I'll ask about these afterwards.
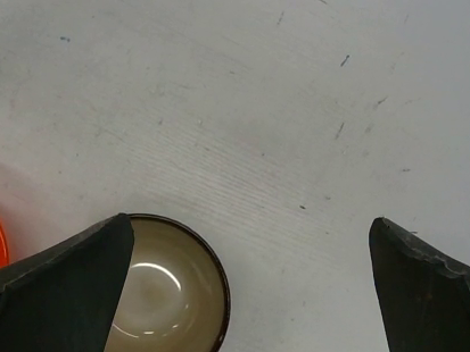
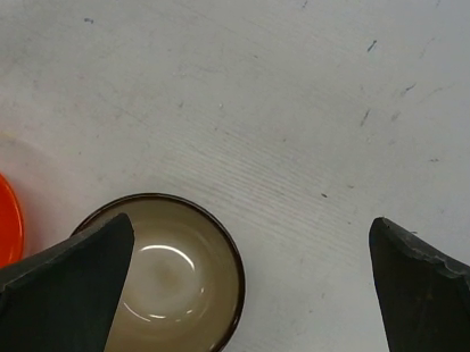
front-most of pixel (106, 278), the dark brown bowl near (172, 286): pixel (106, 278)
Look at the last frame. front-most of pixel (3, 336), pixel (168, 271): pixel (3, 336)
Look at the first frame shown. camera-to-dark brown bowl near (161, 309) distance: 32 cm
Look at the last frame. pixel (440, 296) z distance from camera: 9 cm
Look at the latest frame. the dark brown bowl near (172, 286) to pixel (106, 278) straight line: 19 cm
